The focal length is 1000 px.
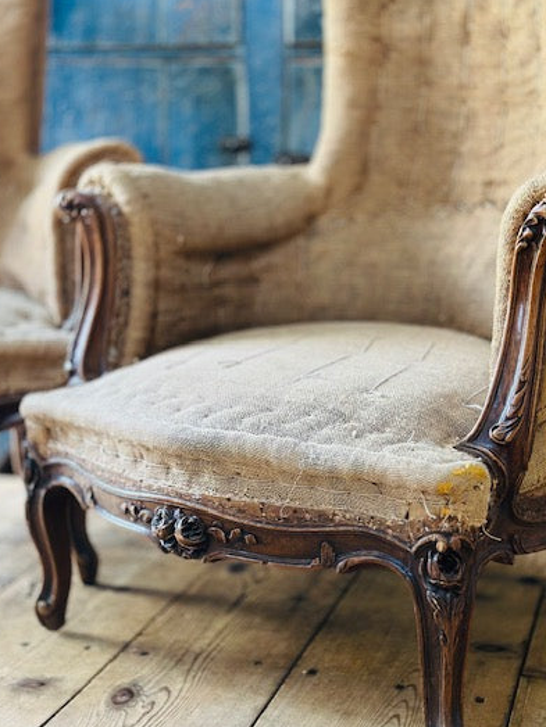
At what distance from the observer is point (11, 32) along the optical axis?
84.8 inches

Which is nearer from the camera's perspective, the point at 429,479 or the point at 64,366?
the point at 429,479

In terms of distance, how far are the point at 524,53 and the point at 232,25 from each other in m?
0.81

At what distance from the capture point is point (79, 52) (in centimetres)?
235

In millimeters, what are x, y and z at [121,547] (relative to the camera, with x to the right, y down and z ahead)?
(-287, 349, 1913)

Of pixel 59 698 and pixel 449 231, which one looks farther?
pixel 449 231

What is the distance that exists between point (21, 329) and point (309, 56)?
95 cm

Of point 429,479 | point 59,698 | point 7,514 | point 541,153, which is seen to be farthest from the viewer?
point 7,514

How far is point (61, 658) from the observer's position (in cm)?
149

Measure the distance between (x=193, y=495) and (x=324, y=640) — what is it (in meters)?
0.41

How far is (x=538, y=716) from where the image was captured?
4.34 feet

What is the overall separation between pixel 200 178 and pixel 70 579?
0.70m

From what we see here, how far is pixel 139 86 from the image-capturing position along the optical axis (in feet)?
7.65

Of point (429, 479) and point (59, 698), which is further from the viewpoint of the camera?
point (59, 698)

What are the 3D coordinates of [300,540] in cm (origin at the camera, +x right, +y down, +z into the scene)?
(3, 21, 122)

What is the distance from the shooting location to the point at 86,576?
5.65ft

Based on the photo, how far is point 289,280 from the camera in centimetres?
179

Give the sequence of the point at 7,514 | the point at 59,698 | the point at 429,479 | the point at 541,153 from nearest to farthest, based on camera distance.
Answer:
the point at 429,479 < the point at 59,698 < the point at 541,153 < the point at 7,514

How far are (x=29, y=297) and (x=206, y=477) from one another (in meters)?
0.82

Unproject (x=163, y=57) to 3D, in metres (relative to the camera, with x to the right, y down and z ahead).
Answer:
(-0.25, -0.71, 2.31)

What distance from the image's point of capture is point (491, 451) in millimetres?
1170

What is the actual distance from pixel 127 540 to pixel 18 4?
1.16m

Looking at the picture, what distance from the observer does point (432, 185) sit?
181 cm
